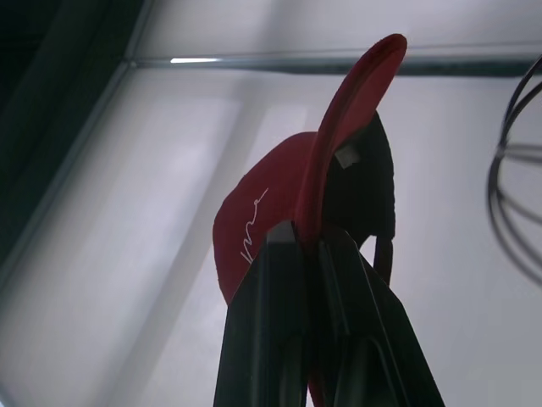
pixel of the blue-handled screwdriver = not in this picture
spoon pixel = not in the image
depth of the cap located at [258, 213] = 154 mm
straight-line distance the spot at pixel [310, 281] to the spot at pixel [261, 209] = 79 mm
distance camera to the spot at pixel [262, 74] = 934 mm
